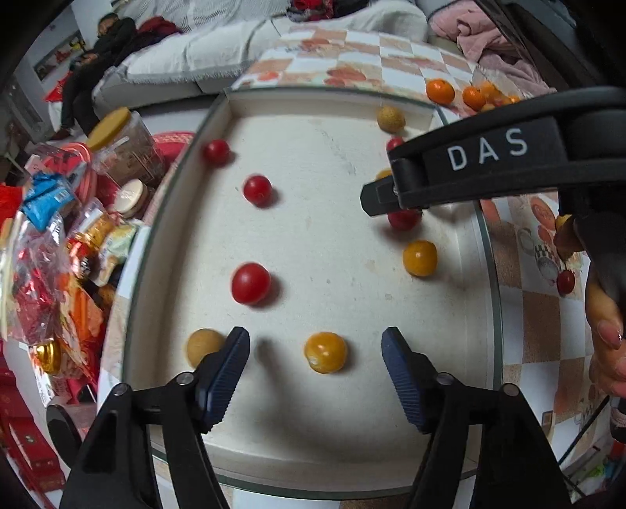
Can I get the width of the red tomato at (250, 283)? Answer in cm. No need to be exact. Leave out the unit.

2

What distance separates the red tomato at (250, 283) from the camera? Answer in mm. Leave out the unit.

123

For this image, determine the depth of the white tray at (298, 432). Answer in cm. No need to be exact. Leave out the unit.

11

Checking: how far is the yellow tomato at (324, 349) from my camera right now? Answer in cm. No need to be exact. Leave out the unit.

11

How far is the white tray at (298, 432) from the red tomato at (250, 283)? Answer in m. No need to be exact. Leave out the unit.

0.09

